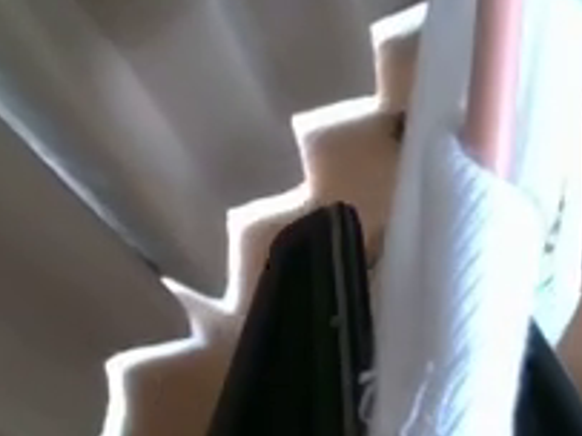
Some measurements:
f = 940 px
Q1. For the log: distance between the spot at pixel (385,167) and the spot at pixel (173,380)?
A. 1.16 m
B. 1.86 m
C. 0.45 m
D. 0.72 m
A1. C

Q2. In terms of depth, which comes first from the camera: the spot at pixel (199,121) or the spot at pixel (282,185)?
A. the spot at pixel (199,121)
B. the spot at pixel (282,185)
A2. A

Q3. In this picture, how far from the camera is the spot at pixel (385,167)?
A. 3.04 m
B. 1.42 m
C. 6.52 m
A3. B

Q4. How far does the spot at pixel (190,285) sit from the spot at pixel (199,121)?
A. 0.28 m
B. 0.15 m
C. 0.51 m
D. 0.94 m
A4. A

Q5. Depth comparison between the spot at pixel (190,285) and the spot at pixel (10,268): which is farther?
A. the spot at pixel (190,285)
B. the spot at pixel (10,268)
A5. A

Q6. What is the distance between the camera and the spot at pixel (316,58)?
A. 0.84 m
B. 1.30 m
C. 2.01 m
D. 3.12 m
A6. B

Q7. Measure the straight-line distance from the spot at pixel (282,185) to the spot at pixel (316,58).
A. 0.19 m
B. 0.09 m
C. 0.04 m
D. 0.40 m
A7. A

